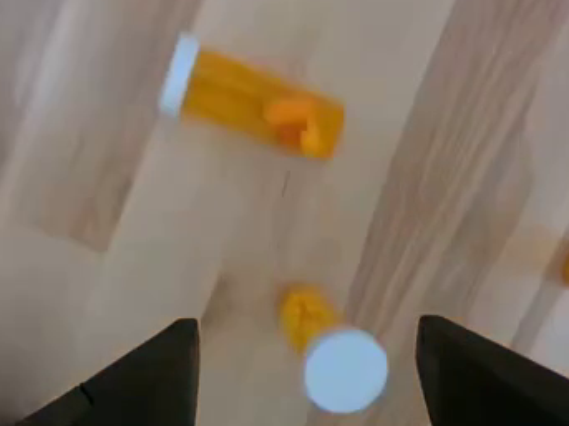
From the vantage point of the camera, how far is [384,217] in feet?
0.735

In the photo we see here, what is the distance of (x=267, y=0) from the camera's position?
0.202 meters

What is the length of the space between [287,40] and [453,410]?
0.154m

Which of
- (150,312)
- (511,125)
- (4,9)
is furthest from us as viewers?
(511,125)

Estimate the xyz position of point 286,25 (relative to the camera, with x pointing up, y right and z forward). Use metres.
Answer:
(0.069, 0.000, 0.205)

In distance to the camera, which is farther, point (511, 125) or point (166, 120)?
point (511, 125)

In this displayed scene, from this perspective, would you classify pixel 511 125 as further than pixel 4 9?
Yes

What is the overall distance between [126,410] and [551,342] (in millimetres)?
237

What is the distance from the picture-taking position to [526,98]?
23.0 centimetres

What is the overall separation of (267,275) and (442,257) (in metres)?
0.076

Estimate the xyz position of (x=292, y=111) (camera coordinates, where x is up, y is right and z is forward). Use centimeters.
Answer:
(3.7, 0.3, 20.1)

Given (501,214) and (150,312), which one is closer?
(150,312)

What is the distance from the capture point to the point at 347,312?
8.91 inches

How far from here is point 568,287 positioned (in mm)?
248

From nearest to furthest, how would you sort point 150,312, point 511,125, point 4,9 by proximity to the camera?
point 4,9, point 150,312, point 511,125

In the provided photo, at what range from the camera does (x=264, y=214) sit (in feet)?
0.699

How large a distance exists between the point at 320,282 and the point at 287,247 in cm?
2.1

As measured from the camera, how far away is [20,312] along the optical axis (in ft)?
0.649

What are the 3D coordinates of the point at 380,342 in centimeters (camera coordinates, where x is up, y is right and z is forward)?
(-5.6, 4.1, 23.2)

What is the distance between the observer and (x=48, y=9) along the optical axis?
0.186 m

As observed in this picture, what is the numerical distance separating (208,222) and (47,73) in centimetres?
7.8

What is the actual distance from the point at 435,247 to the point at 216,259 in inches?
3.66

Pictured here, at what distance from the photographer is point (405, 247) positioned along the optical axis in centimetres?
22.8
